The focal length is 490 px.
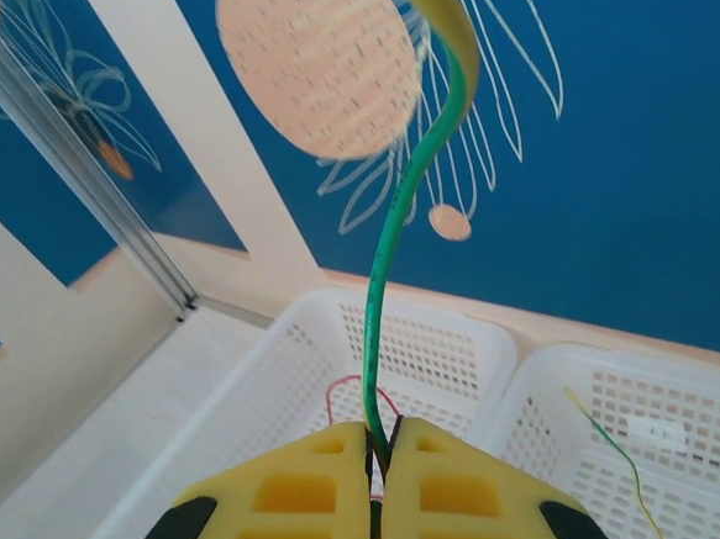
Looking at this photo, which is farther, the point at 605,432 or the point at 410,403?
the point at 410,403

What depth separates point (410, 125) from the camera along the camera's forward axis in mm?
330

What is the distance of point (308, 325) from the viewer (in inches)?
21.67

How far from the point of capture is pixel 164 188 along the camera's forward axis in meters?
0.629

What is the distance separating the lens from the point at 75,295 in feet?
2.416

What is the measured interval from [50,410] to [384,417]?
1.771 feet

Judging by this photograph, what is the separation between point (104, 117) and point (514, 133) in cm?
50.7

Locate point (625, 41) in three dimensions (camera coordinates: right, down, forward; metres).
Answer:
(0.124, -0.107, 0.223)

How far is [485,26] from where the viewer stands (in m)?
0.255

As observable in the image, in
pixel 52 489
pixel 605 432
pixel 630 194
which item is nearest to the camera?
pixel 630 194

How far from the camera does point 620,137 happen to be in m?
0.255

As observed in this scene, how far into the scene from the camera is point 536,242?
0.339 meters

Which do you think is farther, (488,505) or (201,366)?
(201,366)

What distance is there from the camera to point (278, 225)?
52.9 centimetres

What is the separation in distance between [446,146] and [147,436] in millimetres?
537

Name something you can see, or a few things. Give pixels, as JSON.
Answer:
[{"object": "green strand", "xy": [380, 265]}]

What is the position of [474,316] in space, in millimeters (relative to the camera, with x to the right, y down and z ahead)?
(105, 43, 442)
